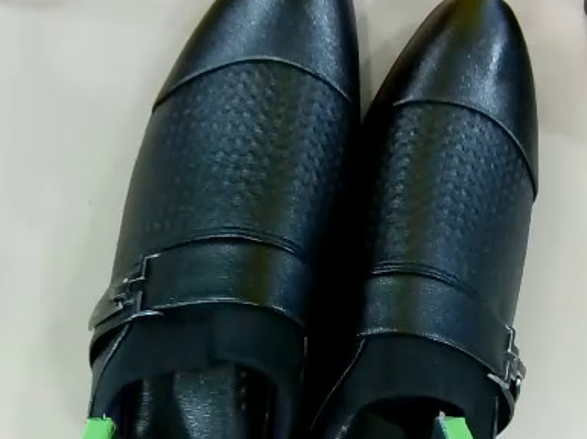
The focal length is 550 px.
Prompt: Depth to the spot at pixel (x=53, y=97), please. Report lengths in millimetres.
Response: 244 millimetres.

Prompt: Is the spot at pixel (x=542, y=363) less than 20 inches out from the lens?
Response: Yes.

